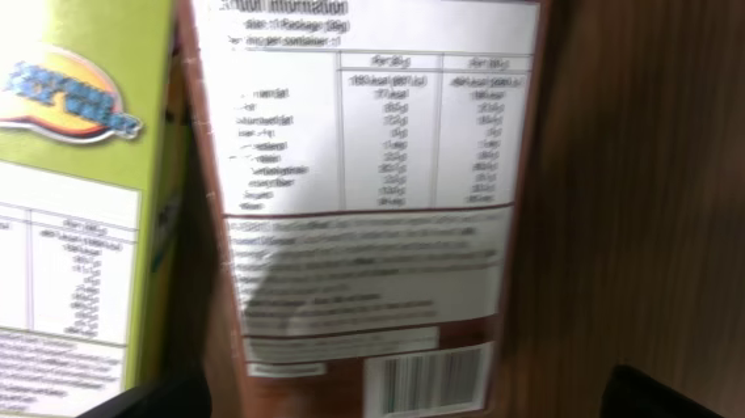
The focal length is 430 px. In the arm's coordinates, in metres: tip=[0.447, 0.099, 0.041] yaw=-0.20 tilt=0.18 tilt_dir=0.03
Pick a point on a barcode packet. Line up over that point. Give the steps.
Barcode packet: pixel (365, 96)
Where the gripper would land: (384, 329)
Gap right in the image ≈ -0.004 m
Gap up in the image ≈ 0.060 m
Image right, in the arm's axes = (cos(yaw), sin(yaw)) = (cos(-0.20), sin(-0.20)) = (0.980, -0.199)
Image up, in the arm's axes = (-sin(yaw), cos(yaw)) = (0.199, 0.980)
Move = gap right * image right + gap up * image up = -0.004 * (0.980, -0.199) + 0.060 * (0.199, 0.980) = (0.008, 0.060) m
Target = tip + move = (0.447, 0.099) + (0.008, 0.060) = (0.455, 0.159) m
Length of the move = sqrt(0.008^2 + 0.060^2) = 0.061 m
Lined up before the move (within 0.02 m)? 0.061 >= 0.02, so no
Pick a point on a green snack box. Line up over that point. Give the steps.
Green snack box: pixel (81, 143)
Where the gripper would land: (384, 329)
Gap right in the image ≈ -0.063 m
Gap up in the image ≈ 0.051 m
Image right, in the arm's axes = (cos(yaw), sin(yaw)) = (cos(-0.20), sin(-0.20)) = (0.980, -0.199)
Image up, in the arm's axes = (-sin(yaw), cos(yaw)) = (0.199, 0.980)
Move = gap right * image right + gap up * image up = -0.063 * (0.980, -0.199) + 0.051 * (0.199, 0.980) = (-0.052, 0.063) m
Target = tip + move = (0.447, 0.099) + (-0.052, 0.063) = (0.395, 0.162) m
Length of the move = sqrt((-0.052)^2 + 0.063^2) = 0.082 m
Lined up before the move (within 0.02 m)? 0.082 >= 0.02, so no
